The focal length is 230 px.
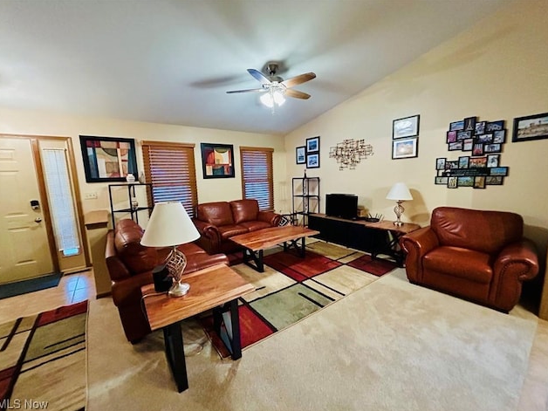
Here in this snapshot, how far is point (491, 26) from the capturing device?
8.79 feet

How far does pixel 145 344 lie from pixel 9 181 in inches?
125

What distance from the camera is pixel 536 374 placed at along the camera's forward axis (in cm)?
158

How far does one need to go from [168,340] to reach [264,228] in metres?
2.75

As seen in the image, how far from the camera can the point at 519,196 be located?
2.67 m

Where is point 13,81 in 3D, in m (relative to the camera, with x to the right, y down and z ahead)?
(-2.89, -1.37, 2.49)

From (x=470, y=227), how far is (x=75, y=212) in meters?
5.60

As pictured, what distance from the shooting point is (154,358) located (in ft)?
5.94

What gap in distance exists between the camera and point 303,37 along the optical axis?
249 cm

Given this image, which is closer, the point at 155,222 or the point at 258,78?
the point at 155,222

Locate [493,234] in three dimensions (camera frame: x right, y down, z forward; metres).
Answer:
(2.56, 0.34, 2.64)

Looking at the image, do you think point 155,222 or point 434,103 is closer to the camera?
point 155,222

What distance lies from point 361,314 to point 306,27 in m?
3.02

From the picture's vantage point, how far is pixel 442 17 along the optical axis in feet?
8.42

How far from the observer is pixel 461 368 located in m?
1.65

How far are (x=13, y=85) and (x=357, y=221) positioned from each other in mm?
4975

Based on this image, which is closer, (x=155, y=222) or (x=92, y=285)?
(x=155, y=222)

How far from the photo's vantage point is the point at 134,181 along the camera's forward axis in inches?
150

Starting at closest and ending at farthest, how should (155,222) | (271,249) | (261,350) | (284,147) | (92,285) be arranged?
(155,222)
(261,350)
(92,285)
(271,249)
(284,147)

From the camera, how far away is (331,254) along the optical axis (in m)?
3.94

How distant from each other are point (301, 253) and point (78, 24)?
370 cm

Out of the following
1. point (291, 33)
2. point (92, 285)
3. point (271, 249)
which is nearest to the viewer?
point (291, 33)

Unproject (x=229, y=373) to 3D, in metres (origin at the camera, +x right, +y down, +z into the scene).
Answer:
(-0.33, 1.23, 1.64)
